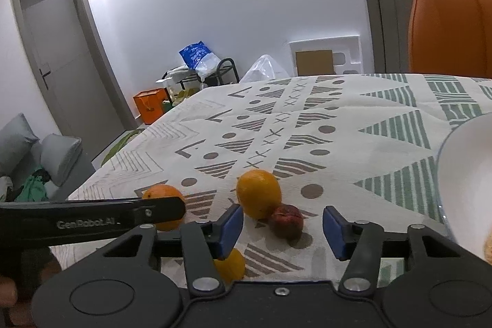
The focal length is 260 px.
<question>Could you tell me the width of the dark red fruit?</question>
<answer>2.4 centimeters</answer>
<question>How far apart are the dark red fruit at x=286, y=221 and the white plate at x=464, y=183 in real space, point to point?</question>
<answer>About 13.7 centimeters apart.</answer>
